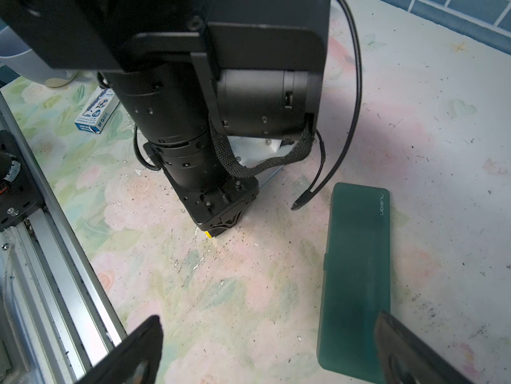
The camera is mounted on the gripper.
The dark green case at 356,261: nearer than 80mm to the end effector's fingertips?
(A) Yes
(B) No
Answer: B
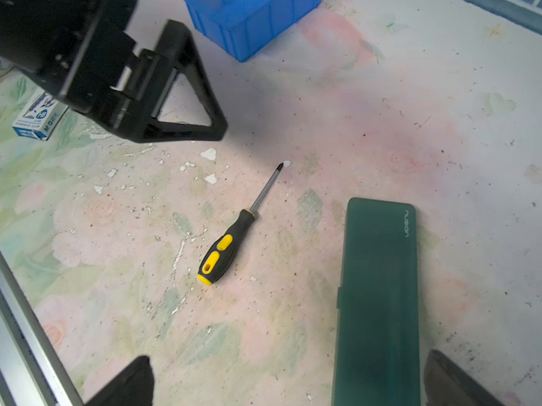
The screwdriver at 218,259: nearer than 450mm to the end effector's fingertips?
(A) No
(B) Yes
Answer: B
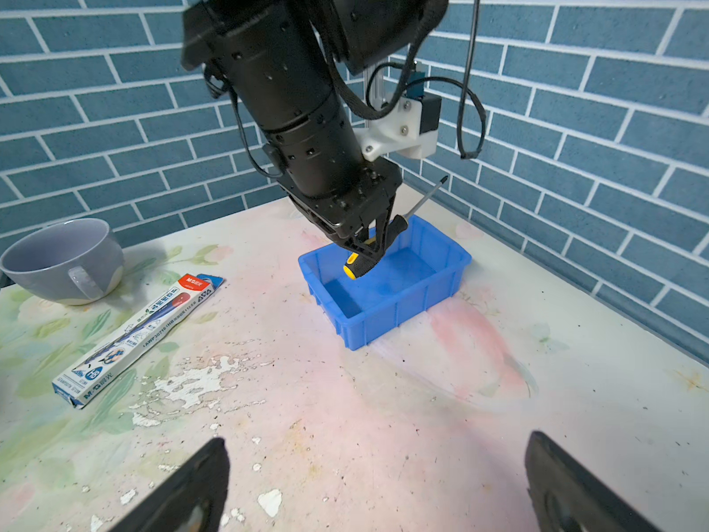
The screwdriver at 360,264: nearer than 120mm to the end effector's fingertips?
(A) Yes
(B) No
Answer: B
